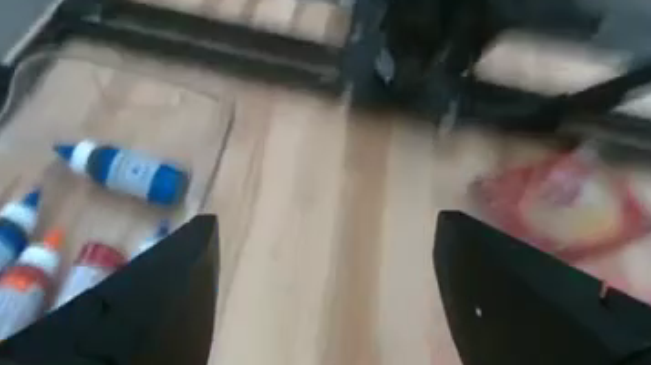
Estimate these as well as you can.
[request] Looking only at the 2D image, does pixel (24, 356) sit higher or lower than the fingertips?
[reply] Lower.
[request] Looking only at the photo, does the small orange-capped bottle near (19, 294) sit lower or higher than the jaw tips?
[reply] Lower.
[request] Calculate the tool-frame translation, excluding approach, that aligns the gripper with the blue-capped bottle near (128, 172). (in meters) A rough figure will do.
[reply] Left by 0.14 m and down by 0.14 m.
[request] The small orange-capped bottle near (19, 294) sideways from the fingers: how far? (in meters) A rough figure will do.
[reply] Left by 0.19 m.
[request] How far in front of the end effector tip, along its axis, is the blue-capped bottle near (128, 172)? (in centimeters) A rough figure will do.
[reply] 35 cm.
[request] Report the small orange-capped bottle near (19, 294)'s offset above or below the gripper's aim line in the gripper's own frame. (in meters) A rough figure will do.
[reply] Down by 0.18 m.
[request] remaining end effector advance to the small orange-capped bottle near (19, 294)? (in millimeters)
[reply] 234 mm.
